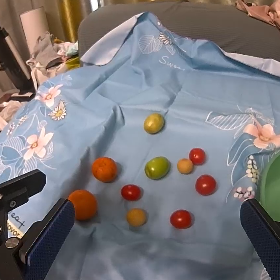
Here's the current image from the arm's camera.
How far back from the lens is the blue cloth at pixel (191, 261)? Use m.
About 0.212 m from the camera.
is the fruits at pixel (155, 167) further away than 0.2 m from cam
yes
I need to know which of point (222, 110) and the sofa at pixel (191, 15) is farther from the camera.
The sofa at pixel (191, 15) sits farther back.
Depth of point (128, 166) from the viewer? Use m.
Depth: 0.350 m.
